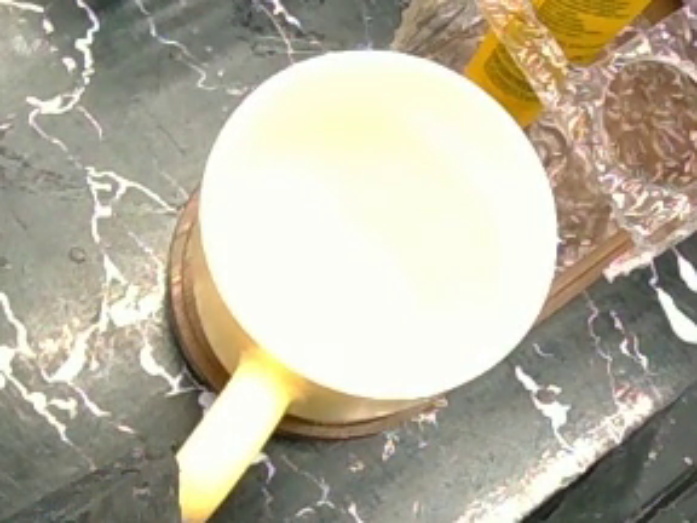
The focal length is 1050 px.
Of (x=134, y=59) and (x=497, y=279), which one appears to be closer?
(x=497, y=279)

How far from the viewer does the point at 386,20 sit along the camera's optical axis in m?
0.40

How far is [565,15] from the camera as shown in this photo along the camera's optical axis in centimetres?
27.8

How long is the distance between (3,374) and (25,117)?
0.275 feet

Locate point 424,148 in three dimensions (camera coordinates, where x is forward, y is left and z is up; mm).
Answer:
(251, -19, 26)

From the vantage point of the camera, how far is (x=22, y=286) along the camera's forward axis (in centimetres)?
34.6

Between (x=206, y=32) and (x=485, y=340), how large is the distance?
0.19m

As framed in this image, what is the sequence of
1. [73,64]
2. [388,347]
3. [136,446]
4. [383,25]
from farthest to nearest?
[383,25], [73,64], [136,446], [388,347]

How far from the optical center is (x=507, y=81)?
31.1 cm

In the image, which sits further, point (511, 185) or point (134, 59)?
point (134, 59)

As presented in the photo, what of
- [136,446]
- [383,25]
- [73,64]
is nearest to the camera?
[136,446]

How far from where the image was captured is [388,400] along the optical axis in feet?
0.74

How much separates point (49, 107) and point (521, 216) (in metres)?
0.18

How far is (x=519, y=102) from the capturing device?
0.32 metres

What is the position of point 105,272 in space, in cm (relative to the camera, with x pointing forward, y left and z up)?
(35.2, 7.7, -0.4)

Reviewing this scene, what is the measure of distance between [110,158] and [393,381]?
17.1 centimetres

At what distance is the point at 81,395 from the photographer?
0.34 m

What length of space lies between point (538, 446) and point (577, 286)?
59mm

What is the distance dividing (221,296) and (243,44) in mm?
177

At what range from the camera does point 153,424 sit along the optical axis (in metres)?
0.34

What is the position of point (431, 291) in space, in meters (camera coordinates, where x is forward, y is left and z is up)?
(0.238, -0.020, -0.007)

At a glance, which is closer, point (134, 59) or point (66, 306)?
point (66, 306)

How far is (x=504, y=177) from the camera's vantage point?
9.81 inches
